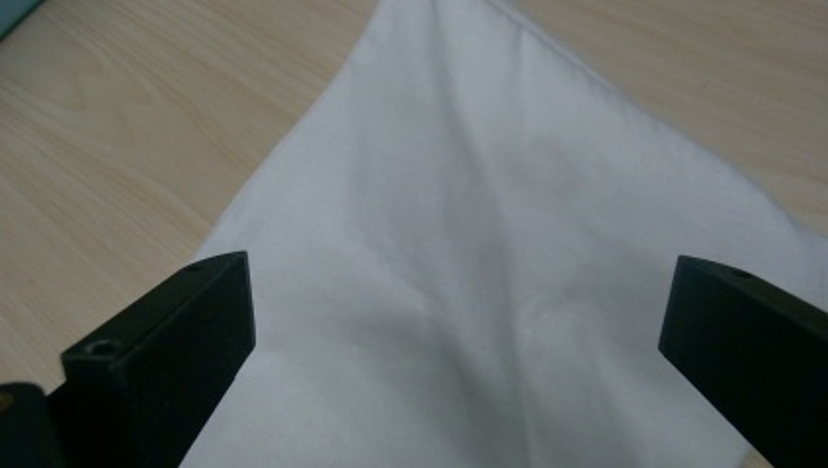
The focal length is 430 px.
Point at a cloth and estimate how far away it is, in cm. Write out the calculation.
Pixel: (469, 254)
Opposite edges: (211, 234), (815, 234)
Apparent size = 815 − 211 = 604 px
Physical size ≈ 20.4 cm
Distance = focal length × physical size ÷ apparent size = 430 × 20.4 ÷ 604 = 14.5 cm
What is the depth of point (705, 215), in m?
0.132
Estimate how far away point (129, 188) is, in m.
0.196
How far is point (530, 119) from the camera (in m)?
0.146
